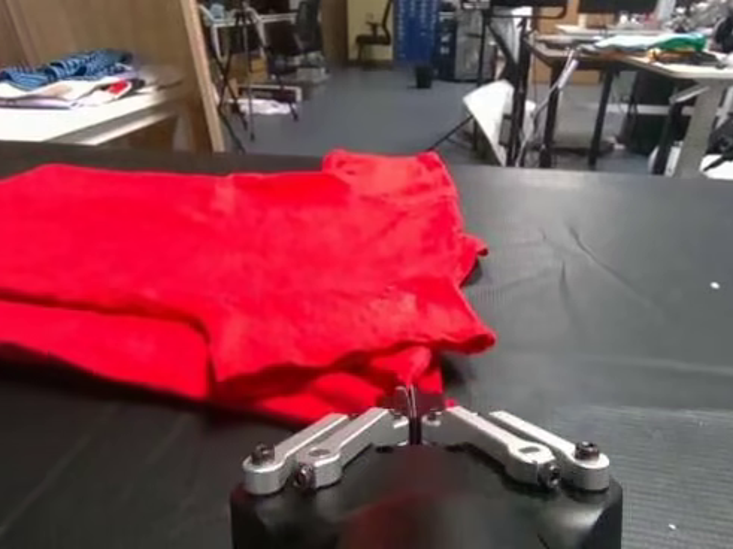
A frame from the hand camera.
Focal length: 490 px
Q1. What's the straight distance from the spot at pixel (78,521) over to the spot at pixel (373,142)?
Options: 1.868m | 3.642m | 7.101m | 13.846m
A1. 3.642m

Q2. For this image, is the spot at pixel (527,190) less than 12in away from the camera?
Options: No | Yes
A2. No

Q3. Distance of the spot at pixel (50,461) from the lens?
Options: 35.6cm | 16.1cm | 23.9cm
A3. 23.9cm

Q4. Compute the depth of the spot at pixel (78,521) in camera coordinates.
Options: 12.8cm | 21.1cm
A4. 21.1cm

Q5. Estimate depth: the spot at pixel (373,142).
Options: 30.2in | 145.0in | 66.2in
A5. 145.0in

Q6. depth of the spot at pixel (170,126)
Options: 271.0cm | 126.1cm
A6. 126.1cm

